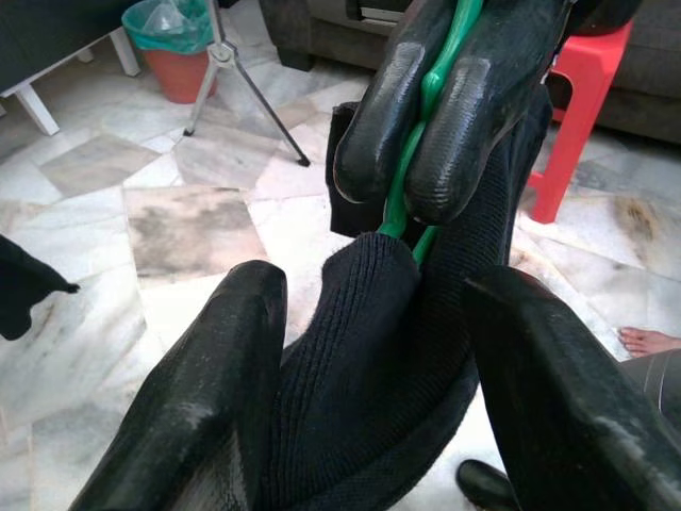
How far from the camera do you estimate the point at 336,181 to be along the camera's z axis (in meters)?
0.103

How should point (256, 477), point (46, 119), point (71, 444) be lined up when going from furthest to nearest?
1. point (46, 119)
2. point (71, 444)
3. point (256, 477)

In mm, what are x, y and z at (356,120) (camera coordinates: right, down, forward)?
(2, -31, 98)

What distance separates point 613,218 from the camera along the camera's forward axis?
1.160 metres

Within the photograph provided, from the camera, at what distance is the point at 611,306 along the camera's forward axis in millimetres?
996

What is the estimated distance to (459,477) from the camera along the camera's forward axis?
78.2cm

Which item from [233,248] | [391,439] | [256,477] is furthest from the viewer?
[233,248]

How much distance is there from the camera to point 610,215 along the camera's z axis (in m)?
1.165

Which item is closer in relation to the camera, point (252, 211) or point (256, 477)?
point (256, 477)

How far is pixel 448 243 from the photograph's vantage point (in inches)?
4.54

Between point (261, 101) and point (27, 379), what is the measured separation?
0.837 meters

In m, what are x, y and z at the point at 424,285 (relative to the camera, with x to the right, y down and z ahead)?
(0.020, 0.008, 0.113)

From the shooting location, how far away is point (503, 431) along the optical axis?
0.256 ft

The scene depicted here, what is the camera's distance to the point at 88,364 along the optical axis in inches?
35.72

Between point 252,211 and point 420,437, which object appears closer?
point 420,437

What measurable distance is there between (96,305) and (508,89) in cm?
109.0

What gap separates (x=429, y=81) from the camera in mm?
98

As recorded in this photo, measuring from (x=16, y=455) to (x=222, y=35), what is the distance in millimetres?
999

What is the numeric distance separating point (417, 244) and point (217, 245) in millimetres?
1016

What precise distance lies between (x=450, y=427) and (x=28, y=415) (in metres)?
1.039

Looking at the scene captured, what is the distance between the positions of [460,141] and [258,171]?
1.201 meters

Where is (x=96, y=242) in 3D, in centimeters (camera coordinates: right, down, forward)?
(-63.6, -3.7, 107.9)

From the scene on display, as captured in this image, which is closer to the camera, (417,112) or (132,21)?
(417,112)
